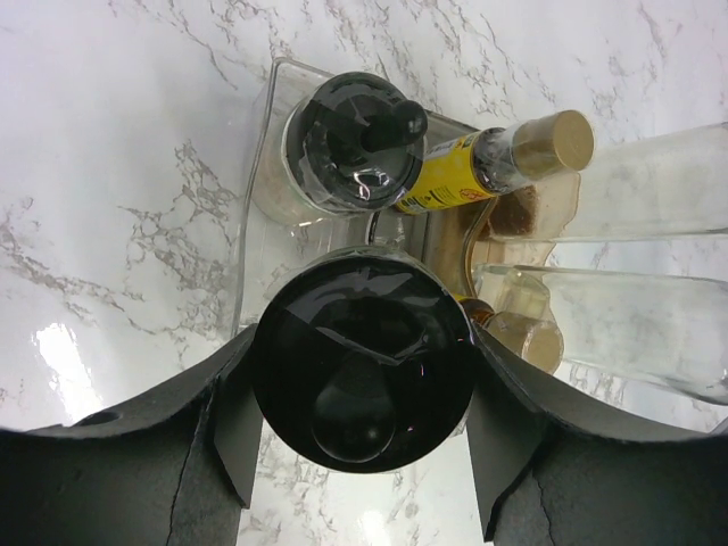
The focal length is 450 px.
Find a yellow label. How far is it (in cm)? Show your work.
Position in the image: (446, 184)
Edges: (432, 148), (446, 207)
Apparent size = √((446 − 432)² + (207 − 148)²) = 61 px
Physical size ≈ 3.8 cm
Depth = focal length × physical size ÷ apparent size = 450 × 3.8 ÷ 61 = 28.0 cm
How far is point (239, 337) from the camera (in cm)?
12.4
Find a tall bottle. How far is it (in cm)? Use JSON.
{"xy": [661, 187], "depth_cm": 23.0}
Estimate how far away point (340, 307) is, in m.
0.12
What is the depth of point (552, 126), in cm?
19.9
